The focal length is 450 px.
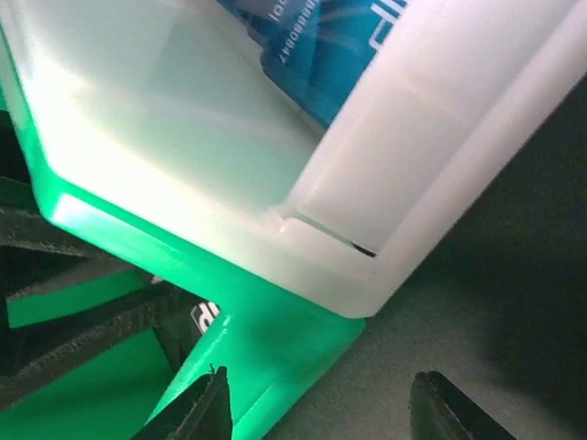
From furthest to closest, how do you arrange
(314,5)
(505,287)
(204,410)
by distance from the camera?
(314,5)
(505,287)
(204,410)

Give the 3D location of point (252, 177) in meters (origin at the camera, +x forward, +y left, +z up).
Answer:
(0.088, 0.008, 0.008)

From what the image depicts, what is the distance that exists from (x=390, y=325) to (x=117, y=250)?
0.239 feet

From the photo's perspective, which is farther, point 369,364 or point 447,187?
point 369,364

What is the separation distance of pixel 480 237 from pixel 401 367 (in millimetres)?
41

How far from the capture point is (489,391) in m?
0.10

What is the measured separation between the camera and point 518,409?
9.4 cm

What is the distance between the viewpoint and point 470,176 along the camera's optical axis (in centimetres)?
7.5

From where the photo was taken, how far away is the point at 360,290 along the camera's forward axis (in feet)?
0.28

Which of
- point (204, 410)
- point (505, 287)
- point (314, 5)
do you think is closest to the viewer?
point (204, 410)

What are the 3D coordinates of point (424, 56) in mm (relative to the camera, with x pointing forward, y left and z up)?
(68, -20, 25)

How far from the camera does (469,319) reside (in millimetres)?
104

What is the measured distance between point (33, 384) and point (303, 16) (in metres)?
0.12

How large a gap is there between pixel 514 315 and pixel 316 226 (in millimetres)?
52

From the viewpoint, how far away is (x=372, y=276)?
3.31 inches

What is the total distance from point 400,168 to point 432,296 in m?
0.05

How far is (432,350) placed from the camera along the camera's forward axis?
0.362 ft

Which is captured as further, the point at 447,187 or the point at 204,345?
the point at 204,345

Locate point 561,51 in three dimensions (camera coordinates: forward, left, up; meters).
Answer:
(0.066, -0.040, 0.025)

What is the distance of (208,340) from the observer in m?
0.10

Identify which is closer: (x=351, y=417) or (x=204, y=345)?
(x=204, y=345)

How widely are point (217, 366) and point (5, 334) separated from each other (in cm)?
6.0

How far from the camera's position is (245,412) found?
0.11m
